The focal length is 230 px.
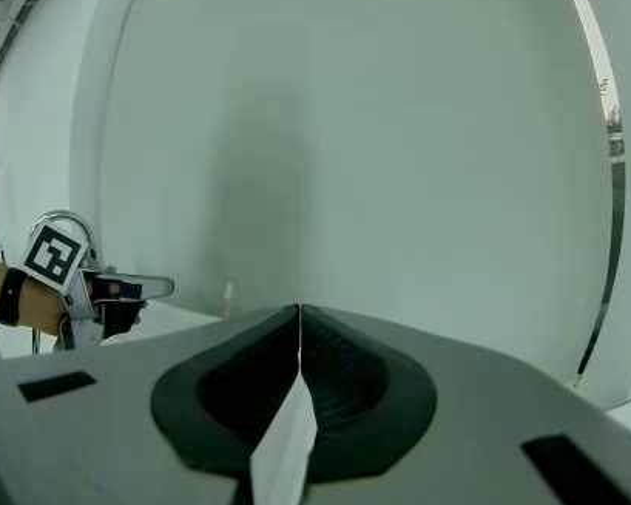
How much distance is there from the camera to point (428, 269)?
1.556ft

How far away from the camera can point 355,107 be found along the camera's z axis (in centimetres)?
41.4

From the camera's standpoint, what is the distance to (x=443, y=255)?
460 mm

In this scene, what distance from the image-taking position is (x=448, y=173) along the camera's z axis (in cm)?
41.4

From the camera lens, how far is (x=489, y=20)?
286 millimetres

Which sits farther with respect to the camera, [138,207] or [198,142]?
[138,207]

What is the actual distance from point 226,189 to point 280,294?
0.280 meters

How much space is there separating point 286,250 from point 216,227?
0.610 feet

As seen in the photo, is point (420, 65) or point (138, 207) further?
point (138, 207)

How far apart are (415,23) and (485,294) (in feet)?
2.011

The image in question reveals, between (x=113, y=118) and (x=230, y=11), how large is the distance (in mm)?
523

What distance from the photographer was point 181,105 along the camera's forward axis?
1.596ft

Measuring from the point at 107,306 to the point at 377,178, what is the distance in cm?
49.8

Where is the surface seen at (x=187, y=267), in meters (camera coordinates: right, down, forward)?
(-0.343, 0.053, 0.590)

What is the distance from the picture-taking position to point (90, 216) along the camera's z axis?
1.823 ft

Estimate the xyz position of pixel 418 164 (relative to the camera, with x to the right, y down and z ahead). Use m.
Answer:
(0.210, -0.168, 0.422)

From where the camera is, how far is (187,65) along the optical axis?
45.4 centimetres

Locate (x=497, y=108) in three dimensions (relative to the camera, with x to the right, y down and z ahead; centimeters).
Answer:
(38.6, -27.1, 35.2)

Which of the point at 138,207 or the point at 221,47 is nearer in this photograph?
the point at 221,47

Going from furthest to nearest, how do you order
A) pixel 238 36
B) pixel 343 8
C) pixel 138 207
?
pixel 138 207
pixel 238 36
pixel 343 8

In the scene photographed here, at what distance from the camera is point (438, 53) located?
1.125 feet

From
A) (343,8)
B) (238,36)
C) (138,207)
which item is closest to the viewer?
(343,8)

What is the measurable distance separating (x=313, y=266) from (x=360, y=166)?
9.33 inches
